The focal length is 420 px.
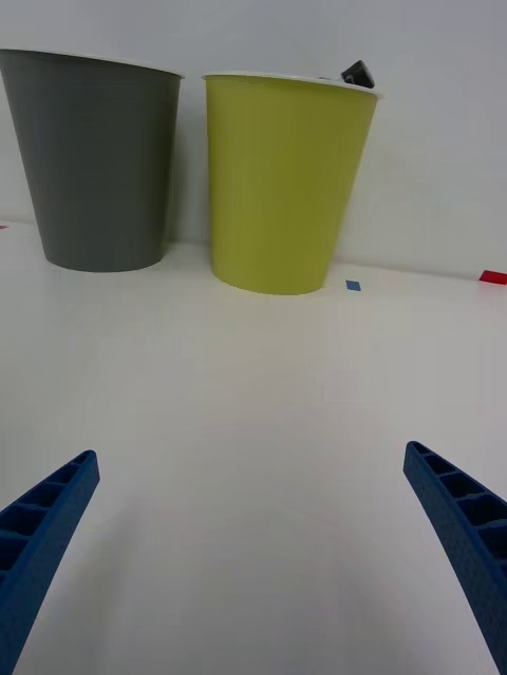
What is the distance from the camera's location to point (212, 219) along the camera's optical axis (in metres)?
0.523

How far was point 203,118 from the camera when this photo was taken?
583 millimetres

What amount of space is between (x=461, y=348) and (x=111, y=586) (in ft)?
1.282

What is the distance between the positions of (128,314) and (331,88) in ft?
0.974

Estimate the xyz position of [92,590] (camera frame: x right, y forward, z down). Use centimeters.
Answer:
(-7.0, 18.0, 11.1)

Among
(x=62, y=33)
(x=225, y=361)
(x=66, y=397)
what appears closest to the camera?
(x=66, y=397)

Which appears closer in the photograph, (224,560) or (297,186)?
(224,560)

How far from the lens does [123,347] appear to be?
36.4 centimetres

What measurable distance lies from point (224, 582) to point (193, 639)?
2.7cm

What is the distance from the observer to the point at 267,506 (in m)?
0.230

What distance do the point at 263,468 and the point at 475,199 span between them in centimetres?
55.8

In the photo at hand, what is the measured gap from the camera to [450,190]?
0.604m

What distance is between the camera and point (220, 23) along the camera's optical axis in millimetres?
524

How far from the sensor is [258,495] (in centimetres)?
23.7

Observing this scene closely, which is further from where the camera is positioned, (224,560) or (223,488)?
(223,488)

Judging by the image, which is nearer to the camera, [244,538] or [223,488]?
[244,538]

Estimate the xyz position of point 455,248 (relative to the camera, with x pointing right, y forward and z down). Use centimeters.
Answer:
(32.0, 64.7, -14.2)

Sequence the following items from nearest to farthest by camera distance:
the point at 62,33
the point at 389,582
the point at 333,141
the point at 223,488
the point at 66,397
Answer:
the point at 389,582
the point at 223,488
the point at 66,397
the point at 333,141
the point at 62,33

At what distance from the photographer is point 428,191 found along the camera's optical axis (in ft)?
1.993

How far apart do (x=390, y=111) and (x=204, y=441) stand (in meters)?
0.523

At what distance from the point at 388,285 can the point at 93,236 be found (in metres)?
0.400

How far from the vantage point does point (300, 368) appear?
36.4cm

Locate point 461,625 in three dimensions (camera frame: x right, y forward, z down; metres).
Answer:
(0.093, 0.184, 0.129)
